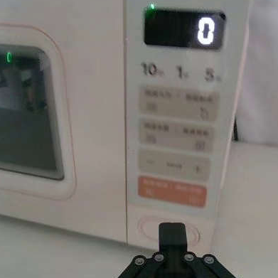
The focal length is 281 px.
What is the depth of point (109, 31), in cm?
19.2
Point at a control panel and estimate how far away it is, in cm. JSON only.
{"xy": [175, 114], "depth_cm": 20.8}
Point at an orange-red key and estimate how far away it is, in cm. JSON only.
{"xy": [171, 191], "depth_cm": 23.9}
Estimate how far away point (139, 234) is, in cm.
27.1
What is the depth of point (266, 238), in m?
0.307
